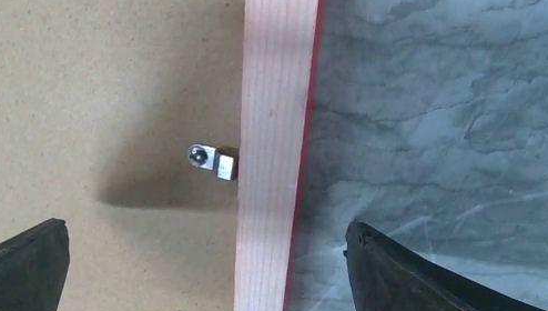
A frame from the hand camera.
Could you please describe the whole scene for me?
A pale wooden strip with a red side runs from top to bottom, between a plain tan surface on the left and a grey, marbled surface on the right. A small shiny metal piece with a round feature sits against the strip's left side, and shadows fall across the tan surface. Two dark gripper fingers reach in from the lower corners.
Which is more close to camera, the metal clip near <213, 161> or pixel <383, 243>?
pixel <383, 243>
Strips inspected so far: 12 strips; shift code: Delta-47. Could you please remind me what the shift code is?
It is Delta-47.
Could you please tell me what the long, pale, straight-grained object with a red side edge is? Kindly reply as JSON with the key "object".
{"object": "wooden strip"}
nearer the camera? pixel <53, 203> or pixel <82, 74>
pixel <82, 74>
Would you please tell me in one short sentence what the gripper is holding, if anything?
The gripper does not appear to be holding anything.
